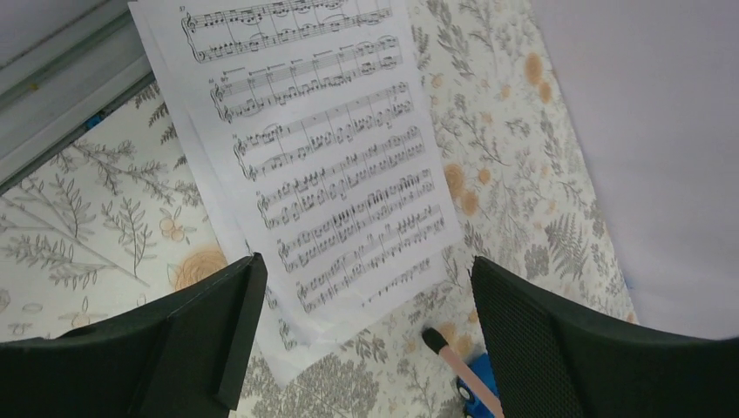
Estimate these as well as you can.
The z-distance from the camera to pixel (59, 33) is 208 millimeters.
Relative to the camera, pixel (688, 314) is deeper than pixel (179, 127) by 458 millimeters.
Pixel (430, 198) and pixel (125, 142) are 270 millimeters apart.
The distance between the lens and pixel (125, 142) is 236 millimeters.
The segment joining pixel (59, 33) and pixel (540, 220) has a length of 539 millimeters.
